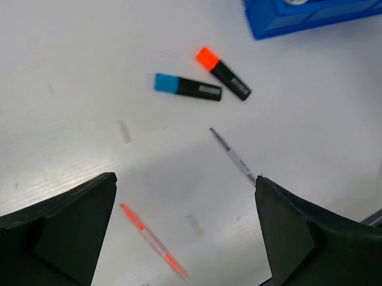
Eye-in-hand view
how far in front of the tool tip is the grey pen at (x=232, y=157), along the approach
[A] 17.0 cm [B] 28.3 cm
A
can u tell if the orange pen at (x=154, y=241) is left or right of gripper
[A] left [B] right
A
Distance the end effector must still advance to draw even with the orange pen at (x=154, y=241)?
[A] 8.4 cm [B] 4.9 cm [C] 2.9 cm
B
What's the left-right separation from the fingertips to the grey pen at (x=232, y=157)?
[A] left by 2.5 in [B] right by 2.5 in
B
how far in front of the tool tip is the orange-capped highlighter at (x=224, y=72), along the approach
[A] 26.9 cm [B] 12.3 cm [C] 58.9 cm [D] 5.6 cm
A
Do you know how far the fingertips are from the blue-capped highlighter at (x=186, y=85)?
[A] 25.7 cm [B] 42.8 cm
A
